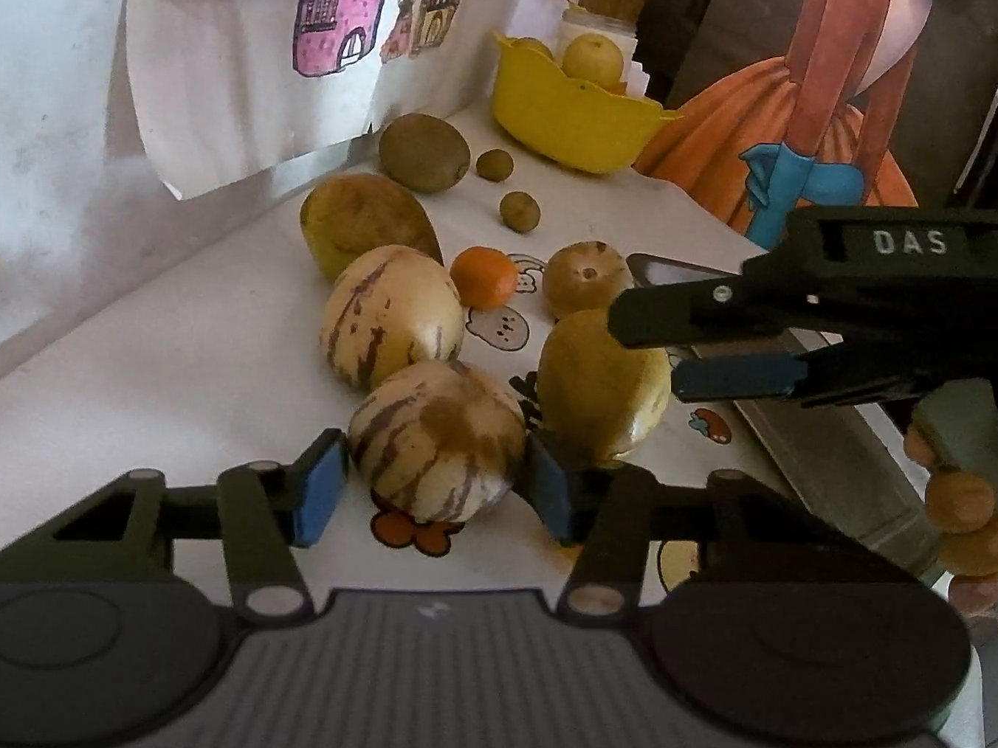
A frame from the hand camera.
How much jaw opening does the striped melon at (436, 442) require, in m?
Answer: about 0.045 m
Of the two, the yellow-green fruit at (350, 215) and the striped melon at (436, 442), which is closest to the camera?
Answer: the striped melon
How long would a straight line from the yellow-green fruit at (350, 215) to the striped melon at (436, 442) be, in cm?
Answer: about 11.1 cm
